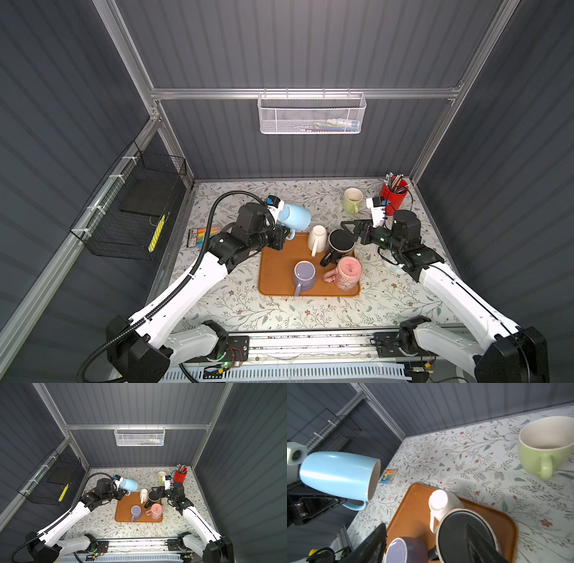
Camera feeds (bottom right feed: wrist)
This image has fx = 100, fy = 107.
Estimate how far the upside-down black mug @ x=466, y=535 sits to the left or right of the gripper tips. I need it in mm.

right: 39

Left or right of the gripper: the blue mug @ x=337, y=474?

left

gripper pushed 200 millimetres where it points... still short of the blue mug @ x=337, y=474?

nope

